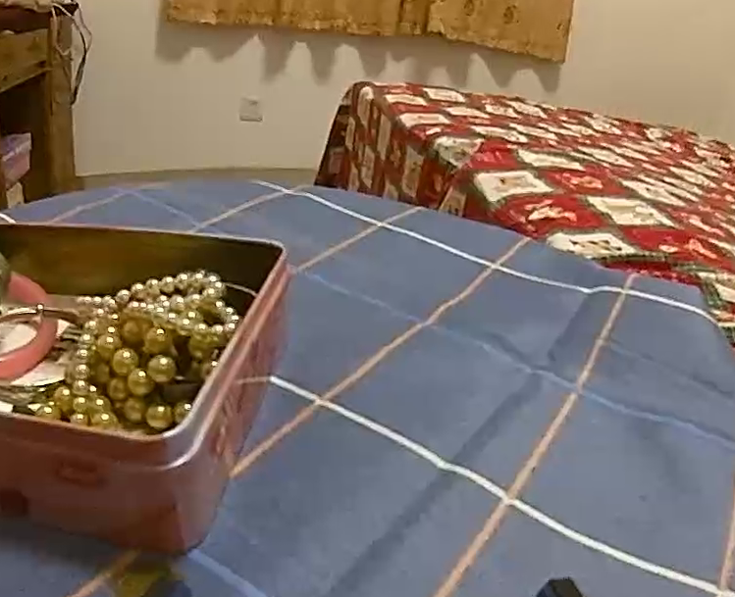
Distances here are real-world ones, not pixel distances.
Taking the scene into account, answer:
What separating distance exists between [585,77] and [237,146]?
148.5 centimetres

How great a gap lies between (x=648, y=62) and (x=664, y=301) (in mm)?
2583

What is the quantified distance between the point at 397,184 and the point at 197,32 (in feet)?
4.88

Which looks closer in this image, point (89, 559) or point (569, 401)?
point (89, 559)

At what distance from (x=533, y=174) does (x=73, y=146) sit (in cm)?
200.7

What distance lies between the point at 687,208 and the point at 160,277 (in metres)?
0.62

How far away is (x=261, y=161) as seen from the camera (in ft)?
7.73

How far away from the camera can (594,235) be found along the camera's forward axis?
53.4 cm

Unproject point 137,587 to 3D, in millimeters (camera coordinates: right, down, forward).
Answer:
(-72, 87, 161)

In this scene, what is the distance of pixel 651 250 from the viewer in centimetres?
50.8

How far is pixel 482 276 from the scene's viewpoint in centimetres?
38.4

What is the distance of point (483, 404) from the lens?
0.879ft

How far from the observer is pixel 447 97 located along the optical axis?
125.1cm

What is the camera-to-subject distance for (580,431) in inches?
10.04

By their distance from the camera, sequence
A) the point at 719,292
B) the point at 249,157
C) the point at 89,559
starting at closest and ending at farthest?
1. the point at 89,559
2. the point at 719,292
3. the point at 249,157

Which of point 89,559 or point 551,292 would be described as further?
point 551,292

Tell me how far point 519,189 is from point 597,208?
0.09 meters

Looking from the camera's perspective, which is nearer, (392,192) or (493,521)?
(493,521)

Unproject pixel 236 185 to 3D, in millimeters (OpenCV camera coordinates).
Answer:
(-106, -95, 482)

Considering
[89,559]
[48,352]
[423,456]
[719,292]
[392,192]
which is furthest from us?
[392,192]

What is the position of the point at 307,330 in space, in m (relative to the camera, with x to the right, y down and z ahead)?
(-0.031, 0.016, 0.310)

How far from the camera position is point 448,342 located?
0.31 m

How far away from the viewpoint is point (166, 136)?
221.9 centimetres
